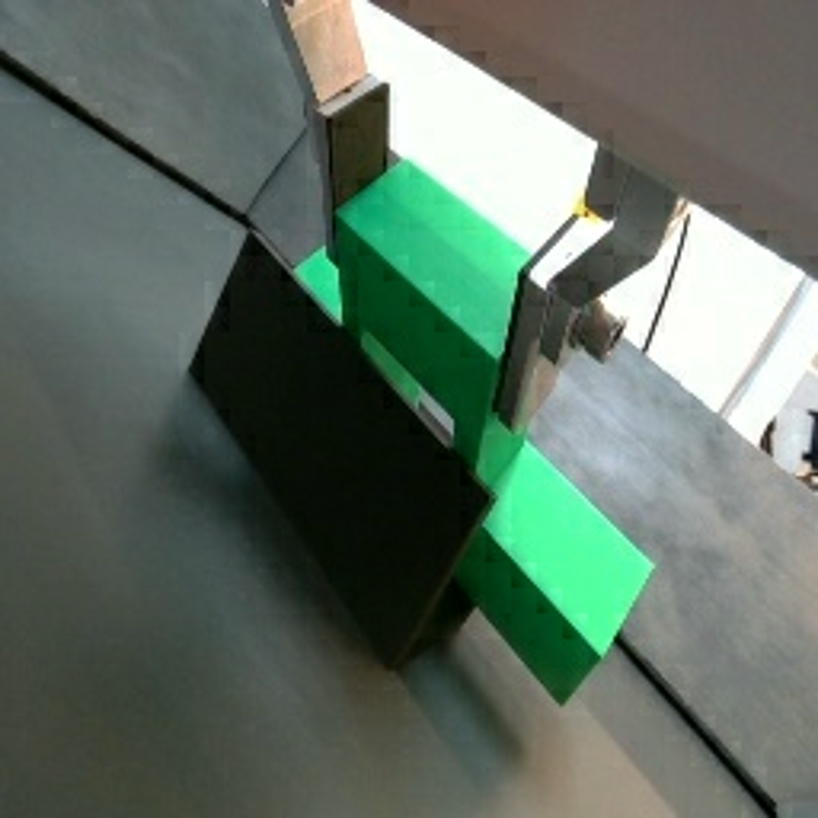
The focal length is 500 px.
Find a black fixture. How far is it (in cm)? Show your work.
Location: (337, 464)
Edges: (270, 487), (401, 401)
Apparent size = √((401 − 270)² + (487 − 401)²) = 157 px
Physical size ≈ 5.3 cm
Distance from the camera = focal length × physical size / apparent size = 500 × 5.3 / 157 = 16.9 cm
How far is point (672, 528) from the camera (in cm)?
36.6
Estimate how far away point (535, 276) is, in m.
0.104
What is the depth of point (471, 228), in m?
0.147
